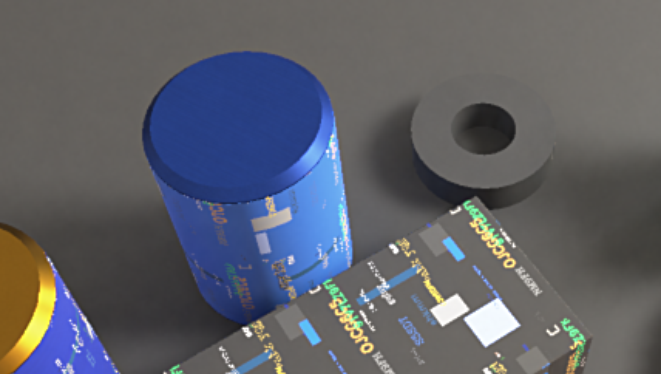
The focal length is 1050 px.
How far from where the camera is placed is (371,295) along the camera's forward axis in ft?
1.450

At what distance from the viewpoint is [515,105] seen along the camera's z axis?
1.699 feet

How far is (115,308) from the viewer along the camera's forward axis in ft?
1.623

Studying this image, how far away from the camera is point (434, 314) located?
434 mm

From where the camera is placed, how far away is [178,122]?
16.21 inches
